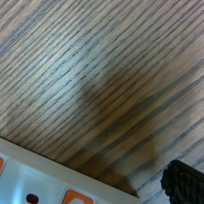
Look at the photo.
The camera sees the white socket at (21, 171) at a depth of 95mm.
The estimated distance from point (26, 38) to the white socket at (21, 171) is 78mm.
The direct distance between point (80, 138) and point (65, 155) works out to 15mm.
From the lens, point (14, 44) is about 109mm away.
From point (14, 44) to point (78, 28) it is 42mm.
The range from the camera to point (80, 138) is 113mm.
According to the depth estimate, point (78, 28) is 108mm from the camera.
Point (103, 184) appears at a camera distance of 112mm.
